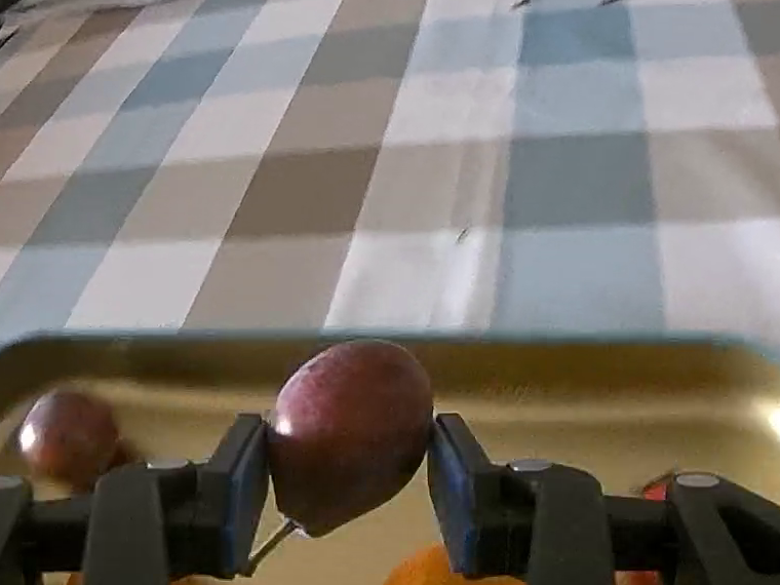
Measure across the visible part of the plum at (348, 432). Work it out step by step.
True size ≈ 2.8 cm
Edges: (311, 360), (384, 502)
Size in pixels = √((384 − 311)² + (502 − 360)²) = 160 px
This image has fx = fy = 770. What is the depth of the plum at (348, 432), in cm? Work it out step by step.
Depth = focal length × true size ÷ size in pixels = 770 × 2.8 ÷ 160 = 13.5 cm
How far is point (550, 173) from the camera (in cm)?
33.4
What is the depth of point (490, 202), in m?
0.330
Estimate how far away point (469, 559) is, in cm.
9.4
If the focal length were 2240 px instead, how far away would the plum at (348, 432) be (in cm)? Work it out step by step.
Depth = focal length × true size ÷ size in pixels = 2240 × 2.8 ÷ 160 = 39.2 cm
